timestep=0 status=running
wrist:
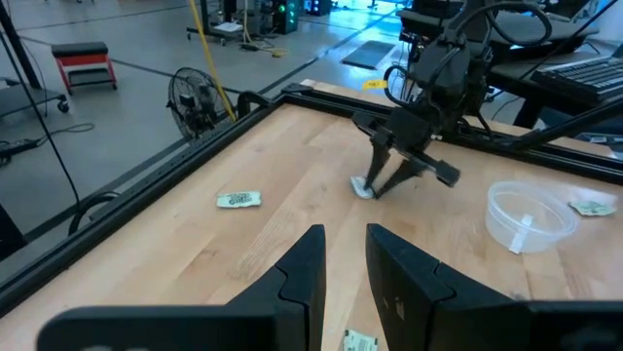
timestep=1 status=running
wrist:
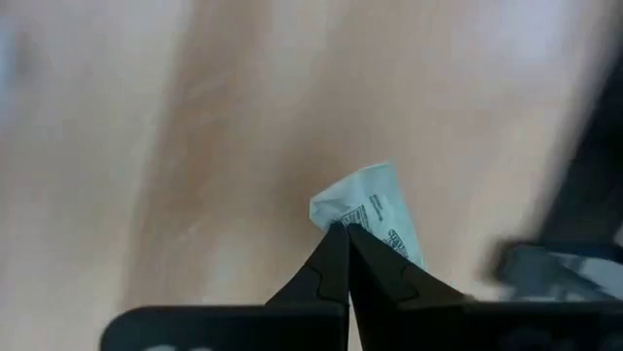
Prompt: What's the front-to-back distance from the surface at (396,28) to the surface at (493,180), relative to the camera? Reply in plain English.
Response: I'd say 0.032 meters.

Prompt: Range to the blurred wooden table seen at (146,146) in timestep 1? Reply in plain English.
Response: Close to 0.096 meters.

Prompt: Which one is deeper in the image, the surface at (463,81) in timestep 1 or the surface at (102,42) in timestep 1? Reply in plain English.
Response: The surface at (463,81) in timestep 1, it's more distant.

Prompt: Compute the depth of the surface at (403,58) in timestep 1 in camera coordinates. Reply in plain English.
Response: It's roughly 0.116 meters from the lens.

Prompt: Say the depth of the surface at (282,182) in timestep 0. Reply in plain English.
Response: I'd say 0.498 meters.

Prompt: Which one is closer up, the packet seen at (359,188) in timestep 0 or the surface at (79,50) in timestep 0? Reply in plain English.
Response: The packet seen at (359,188) in timestep 0 is closer to the camera.

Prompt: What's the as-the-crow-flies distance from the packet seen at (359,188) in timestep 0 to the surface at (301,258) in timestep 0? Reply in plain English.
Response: approx 0.426 meters

